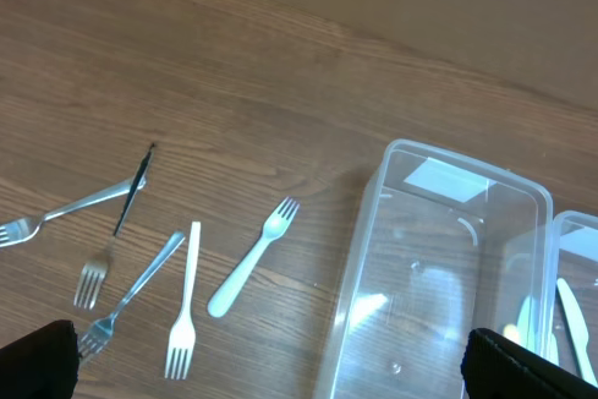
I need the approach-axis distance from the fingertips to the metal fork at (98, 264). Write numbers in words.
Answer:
Twenty-nine centimetres
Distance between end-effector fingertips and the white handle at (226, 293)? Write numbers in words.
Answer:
Thirty-six centimetres
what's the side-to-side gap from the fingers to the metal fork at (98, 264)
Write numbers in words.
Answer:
Left by nineteen centimetres
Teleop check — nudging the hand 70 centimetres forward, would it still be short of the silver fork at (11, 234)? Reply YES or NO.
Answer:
NO
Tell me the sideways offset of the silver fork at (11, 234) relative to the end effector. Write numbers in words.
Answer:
Left by twenty-nine centimetres
